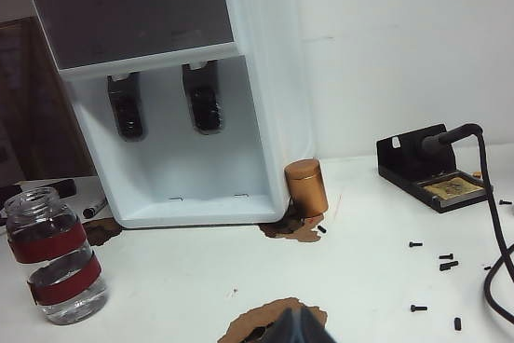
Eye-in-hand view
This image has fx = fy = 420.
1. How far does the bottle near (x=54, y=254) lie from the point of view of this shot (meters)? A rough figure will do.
The bottle near (x=54, y=254) sits about 0.40 m away.
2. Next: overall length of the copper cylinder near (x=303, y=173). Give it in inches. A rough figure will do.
I make the copper cylinder near (x=303, y=173) about 3 in.
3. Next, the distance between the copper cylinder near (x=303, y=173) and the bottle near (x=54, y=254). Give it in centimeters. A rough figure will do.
I get 29 cm.
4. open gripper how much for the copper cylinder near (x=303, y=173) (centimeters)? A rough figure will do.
The copper cylinder near (x=303, y=173): about 5 cm.
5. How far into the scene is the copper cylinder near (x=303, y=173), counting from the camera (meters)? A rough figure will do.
Depth: 0.54 m.
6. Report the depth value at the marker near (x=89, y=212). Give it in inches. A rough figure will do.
27 in from the camera.
